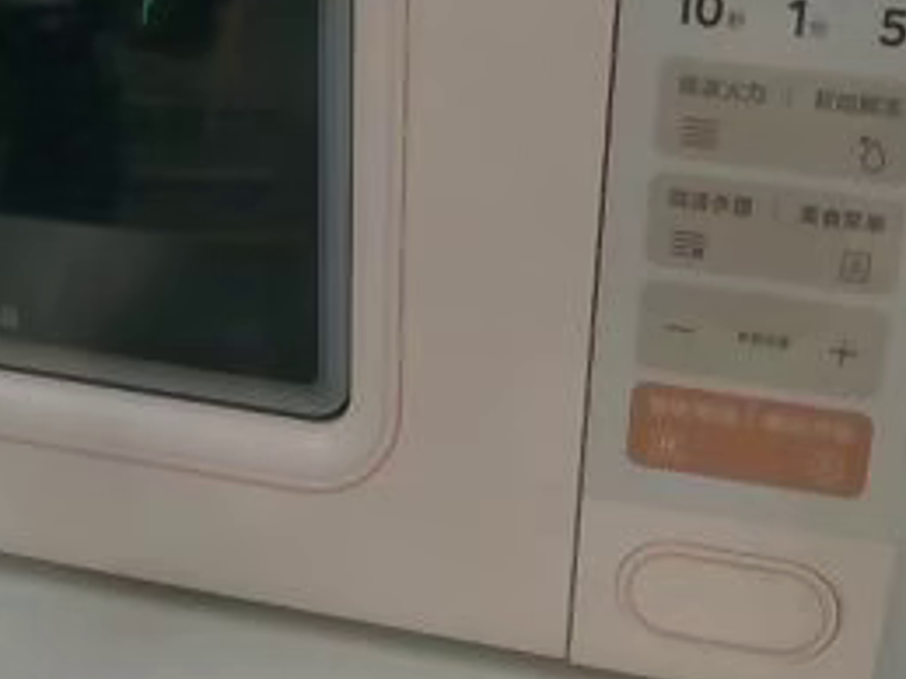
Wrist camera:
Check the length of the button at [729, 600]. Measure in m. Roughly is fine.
0.06 meters.
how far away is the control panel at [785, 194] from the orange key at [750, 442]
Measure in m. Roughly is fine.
0.06 meters.
